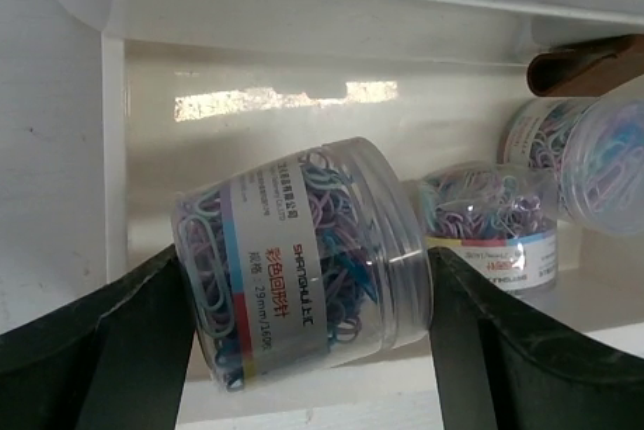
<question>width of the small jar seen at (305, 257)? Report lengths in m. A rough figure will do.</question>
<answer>0.05 m</answer>
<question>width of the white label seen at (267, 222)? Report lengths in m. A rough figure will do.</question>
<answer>0.02 m</answer>
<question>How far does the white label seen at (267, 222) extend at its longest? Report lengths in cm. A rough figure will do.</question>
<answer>5 cm</answer>
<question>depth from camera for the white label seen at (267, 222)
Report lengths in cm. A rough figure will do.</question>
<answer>12 cm</answer>
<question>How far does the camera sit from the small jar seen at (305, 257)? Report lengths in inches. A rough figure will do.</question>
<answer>5 in</answer>
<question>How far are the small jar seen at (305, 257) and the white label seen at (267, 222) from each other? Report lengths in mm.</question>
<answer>12 mm</answer>
